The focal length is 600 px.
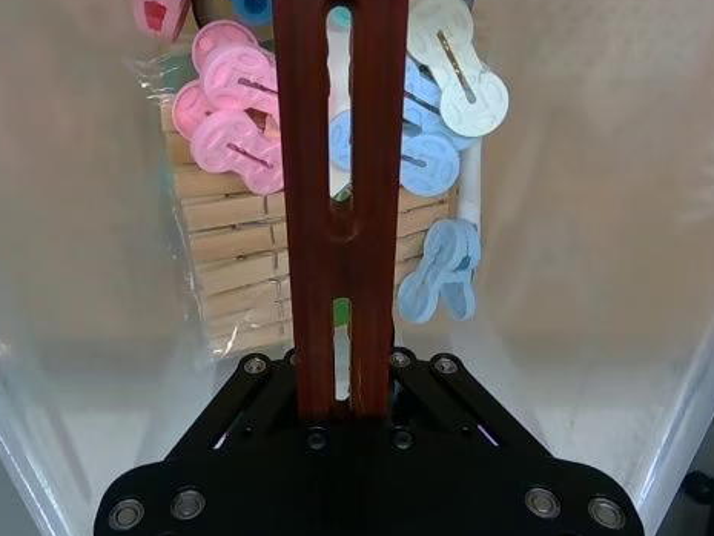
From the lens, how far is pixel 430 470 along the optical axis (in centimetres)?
11.9

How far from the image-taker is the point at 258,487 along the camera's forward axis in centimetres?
11.3

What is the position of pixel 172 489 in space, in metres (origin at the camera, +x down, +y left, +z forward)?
(0.041, 0.035, 0.112)

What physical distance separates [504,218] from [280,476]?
0.996 ft

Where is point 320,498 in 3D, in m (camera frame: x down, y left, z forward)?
(0.042, 0.007, 0.112)

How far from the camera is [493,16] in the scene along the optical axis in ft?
1.042

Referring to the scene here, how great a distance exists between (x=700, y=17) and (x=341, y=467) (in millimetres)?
335

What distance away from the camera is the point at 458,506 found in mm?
113

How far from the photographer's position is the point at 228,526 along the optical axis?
0.347 feet

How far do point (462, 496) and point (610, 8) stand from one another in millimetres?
298

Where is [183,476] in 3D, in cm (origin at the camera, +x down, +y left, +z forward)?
(4.0, 3.3, 11.5)

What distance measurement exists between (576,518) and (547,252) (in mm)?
315

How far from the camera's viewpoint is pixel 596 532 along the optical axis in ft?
0.360

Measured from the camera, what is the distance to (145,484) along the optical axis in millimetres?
113

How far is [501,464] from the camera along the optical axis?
0.398ft

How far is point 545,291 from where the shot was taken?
1.404 ft
